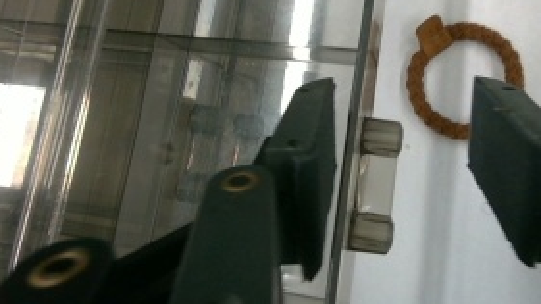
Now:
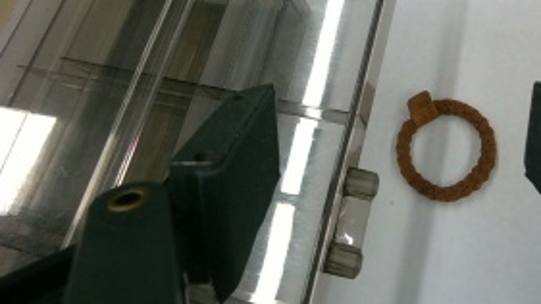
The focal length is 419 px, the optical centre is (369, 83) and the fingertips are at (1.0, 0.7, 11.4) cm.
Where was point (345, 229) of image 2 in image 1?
[368, 195]
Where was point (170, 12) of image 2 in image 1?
out of view
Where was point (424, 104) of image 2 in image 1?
[435, 32]
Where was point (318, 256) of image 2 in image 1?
[341, 231]
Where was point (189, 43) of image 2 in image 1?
out of view
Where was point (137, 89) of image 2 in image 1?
[76, 46]
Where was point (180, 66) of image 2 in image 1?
[140, 14]
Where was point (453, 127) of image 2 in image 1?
[470, 55]
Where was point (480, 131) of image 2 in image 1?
[503, 56]
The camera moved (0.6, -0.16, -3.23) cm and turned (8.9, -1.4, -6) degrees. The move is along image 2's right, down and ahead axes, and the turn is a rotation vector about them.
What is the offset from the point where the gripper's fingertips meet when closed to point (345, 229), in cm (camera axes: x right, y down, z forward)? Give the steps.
Same point in image 1: (368, 195)
Lens distortion: small
With the camera's turn undone = (368, 195) rotated by (-8.9, 1.4, 6) degrees = (363, 268)
Parallax in y = 268 - 229 = 39 px
Pixels from centre = 268 - 83 = 185 px
Depth = (focal length * move down - pixels from centre * move ahead) / parallax = (419 * (-0.16) - 185 * (-3.23)) / 39 = (-67.04 - (-597.55)) / 39 = 530.51 / 39 = 13.6 cm
Right of the camera = (x - centre x) * depth / focal length = (345 - 369) * 13.6 / 419 = -0.8 cm
Down from the camera = (y - centre y) * depth / focal length = (229 - 83) * 13.6 / 419 = 4.7 cm
Offset = (right, down, depth) - fingertips = (-0.8, 4.7, 13.6) - (1.0, 0.7, 11.4) = (-1.8, 4.0, 2.2) cm
Would the fingertips close on that exact spot? no
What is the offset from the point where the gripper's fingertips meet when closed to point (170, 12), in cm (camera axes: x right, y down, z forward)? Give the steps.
Same point in image 1: out of view, so can't triangulate
Depth ~ 15.7 cm
Right of the camera = (x - centre x) * depth / focal length = (170 - 369) * 15.7 / 419 = -7.5 cm
Down from the camera = (y - centre y) * depth / focal length = (12 - 83) * 15.7 / 419 = -2.7 cm
Offset = (right, down, depth) - fingertips = (-7.5, -2.7, 15.7) - (1.0, 0.7, 11.4) = (-8.5, -3.4, 4.3) cm
Would the fingertips close on that exact spot? no
